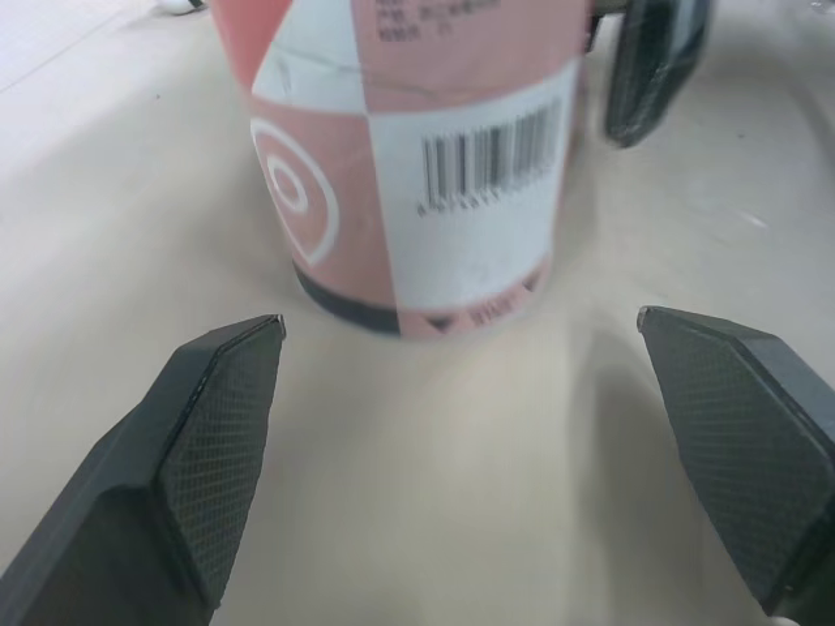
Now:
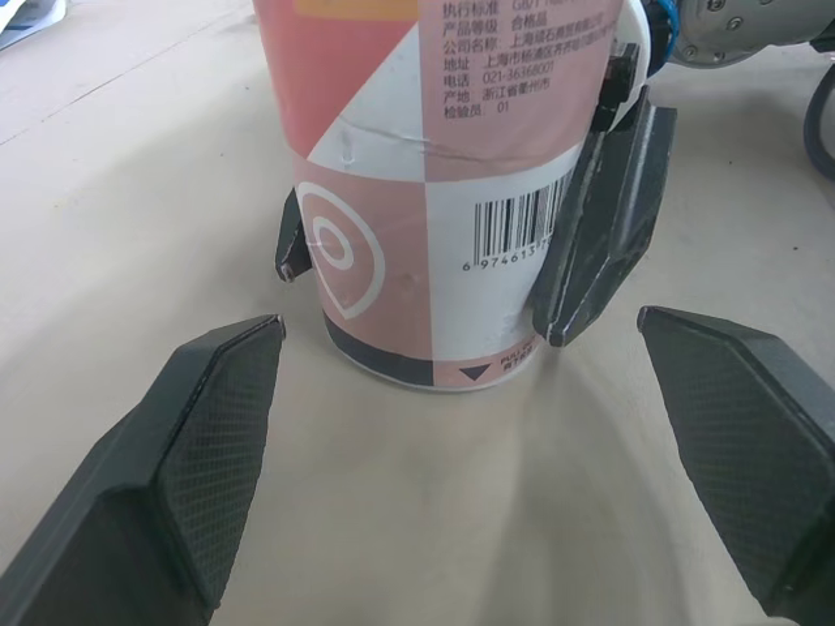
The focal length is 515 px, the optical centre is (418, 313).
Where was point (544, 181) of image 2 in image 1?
moved
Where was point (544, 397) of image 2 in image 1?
[611, 477]
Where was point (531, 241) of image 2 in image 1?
moved
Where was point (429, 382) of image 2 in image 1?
moved
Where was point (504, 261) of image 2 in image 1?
moved
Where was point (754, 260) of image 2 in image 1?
[813, 245]
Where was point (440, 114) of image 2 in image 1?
moved
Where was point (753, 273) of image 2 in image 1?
[817, 263]
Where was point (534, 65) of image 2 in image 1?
moved
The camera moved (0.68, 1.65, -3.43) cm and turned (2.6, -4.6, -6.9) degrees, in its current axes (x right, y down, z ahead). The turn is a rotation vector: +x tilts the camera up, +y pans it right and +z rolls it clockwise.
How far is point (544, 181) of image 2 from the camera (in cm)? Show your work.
Match in image 1: it moved, so can't triangulate
Depth ~ 8.7 cm
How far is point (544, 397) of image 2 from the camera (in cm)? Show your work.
Match in image 1: (611, 477)
Lens distortion: small
Corrected for the turn = (611, 477) rotated by (-2.6, 4.6, 6.9) degrees = (639, 535)
Parallax in y = 535 - 397 = 138 px
Pixels from centre = 535 - 313 = 222 px
Depth = (focal length * move down - pixels from centre * move ahead) / parallax = (515 * 1.65 - 222 * (-3.43)) / 138 = (849.75 - (-761.46)) / 138 = 1611.21 / 138 = 11.7 cm
